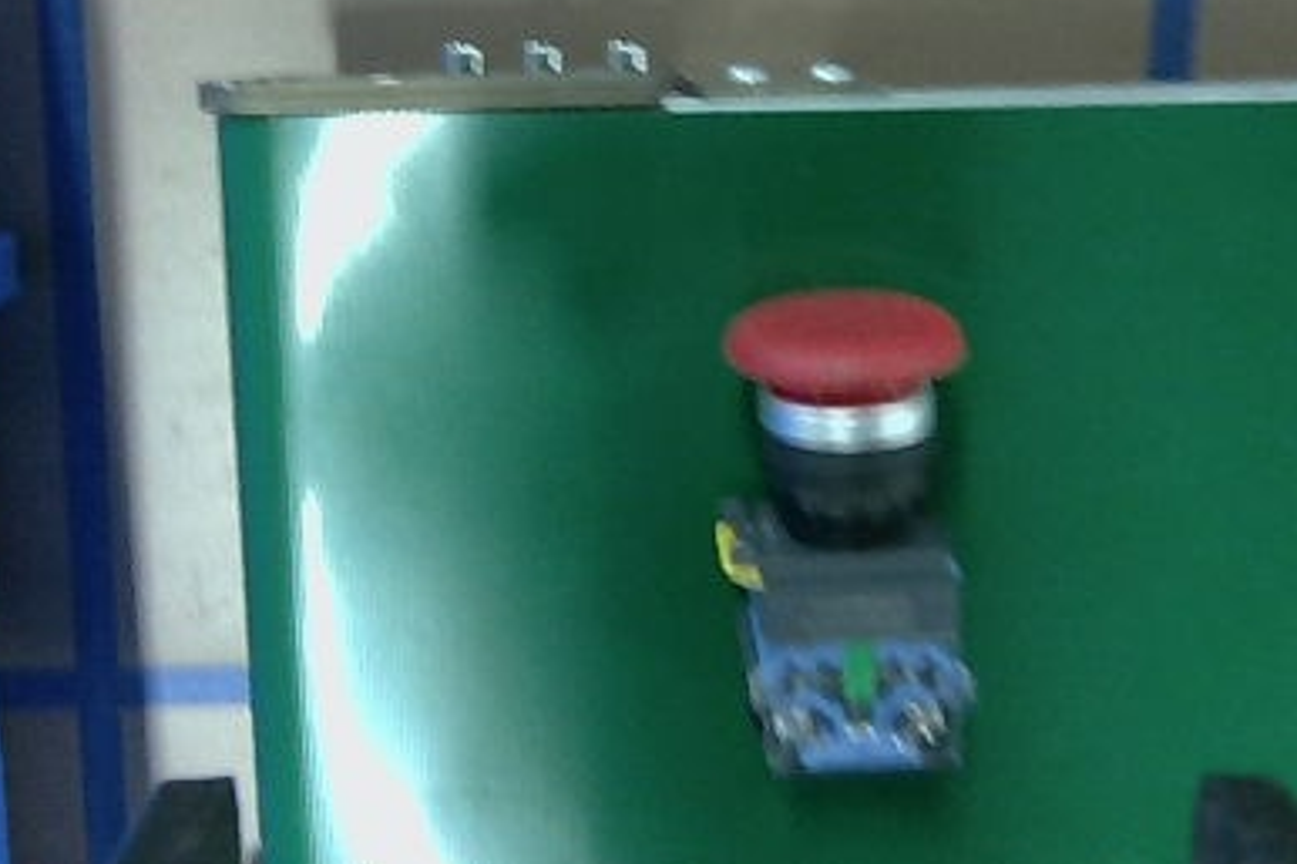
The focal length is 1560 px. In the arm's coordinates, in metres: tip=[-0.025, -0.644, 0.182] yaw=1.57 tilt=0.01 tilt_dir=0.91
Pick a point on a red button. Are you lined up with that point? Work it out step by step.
Red button: at (845, 512)
Going straight down, the gripper lands at: (680, 485)
Error right in the image ≈ 0.029 m
Error up in the image ≈ -0.004 m
Image right, in the arm's axes = (cos(yaw), sin(yaw)) = (cos(1.57), sin(1.57)) = (0.001, 1.000)
Image up, in the arm's axes = (-sin(yaw), cos(yaw)) = (-1.000, 0.001)
Move = error right * image right + error up * image up = 0.029 * (0.001, 1.000) + (-0.004) * (-1.000, 0.001) = (0.004, 0.029) m
New position = tip + move = (-0.025, -0.644) + (0.004, 0.029) = (-0.021, -0.615) m
Length of the move = sqrt(0.004^2 + 0.029^2) = 0.029 m
Lined up (within 0.02 m)? 0.029 >= 0.02, so no
